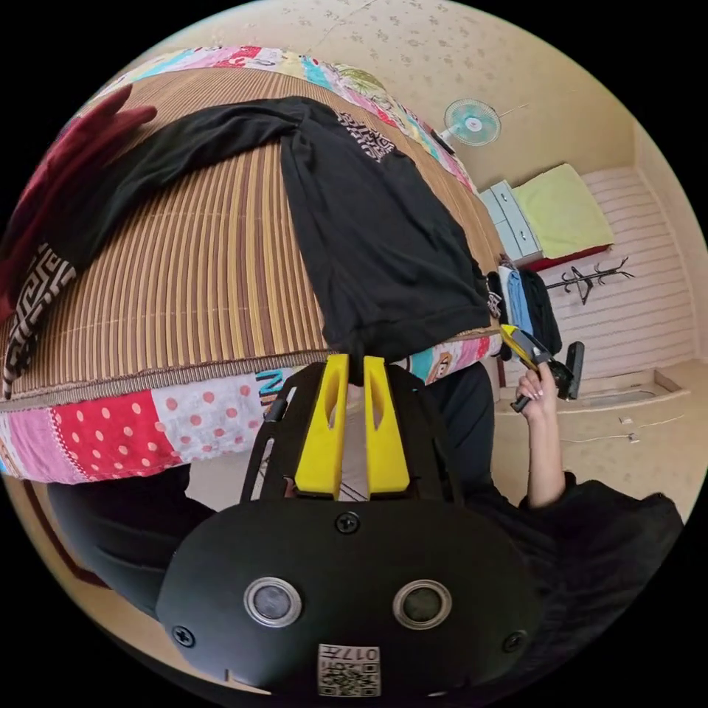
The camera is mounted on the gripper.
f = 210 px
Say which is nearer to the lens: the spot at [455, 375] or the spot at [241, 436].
The spot at [241, 436], it seems.
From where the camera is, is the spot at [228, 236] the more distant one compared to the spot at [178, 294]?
yes
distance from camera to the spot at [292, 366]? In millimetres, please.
It's 203 mm away.
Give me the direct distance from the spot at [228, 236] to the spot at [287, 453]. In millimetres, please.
Just about 224 mm.
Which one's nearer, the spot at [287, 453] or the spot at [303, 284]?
The spot at [287, 453] sits closer.
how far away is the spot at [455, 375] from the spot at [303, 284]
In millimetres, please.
I'd say 511 mm.
